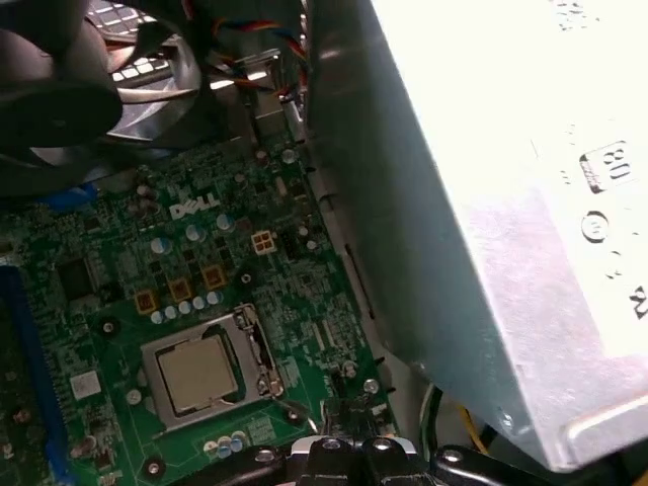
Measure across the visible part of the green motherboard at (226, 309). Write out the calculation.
Real span ≈ 16.1 cm
Edge pixels: (47, 362), (345, 274)
Span in pixels = √((345 − 47)² + (362 − 274)²) = 311 px
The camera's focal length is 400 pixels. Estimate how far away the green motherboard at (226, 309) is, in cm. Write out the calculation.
Depth = focal length × real span / span in pixels = 400 × 16.1 / 311 = 20.7 cm
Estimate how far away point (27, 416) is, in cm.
18.0
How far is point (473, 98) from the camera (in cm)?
8.0
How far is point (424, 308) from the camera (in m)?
0.122
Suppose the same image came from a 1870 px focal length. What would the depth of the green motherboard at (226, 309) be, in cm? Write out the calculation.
Depth = focal length × real span / span in pixels = 1870 × 16.1 / 311 = 96.8 cm
